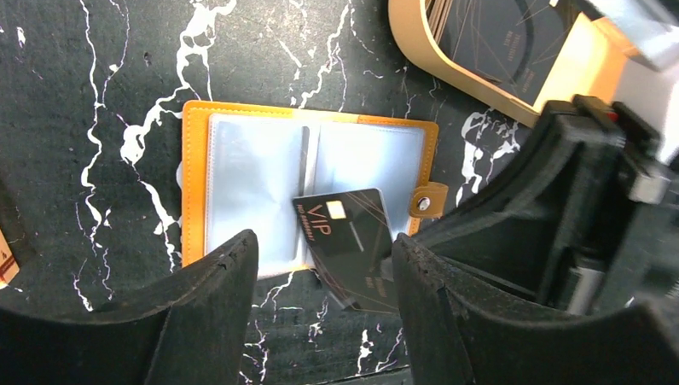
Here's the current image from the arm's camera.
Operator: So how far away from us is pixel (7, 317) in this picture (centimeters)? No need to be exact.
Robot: 4
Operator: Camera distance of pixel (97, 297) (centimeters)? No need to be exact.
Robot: 21
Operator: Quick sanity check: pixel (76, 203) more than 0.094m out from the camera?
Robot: yep
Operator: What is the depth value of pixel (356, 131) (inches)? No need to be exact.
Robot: 9
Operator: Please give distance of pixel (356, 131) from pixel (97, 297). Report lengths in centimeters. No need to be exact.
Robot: 18
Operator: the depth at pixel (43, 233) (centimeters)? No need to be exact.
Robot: 19
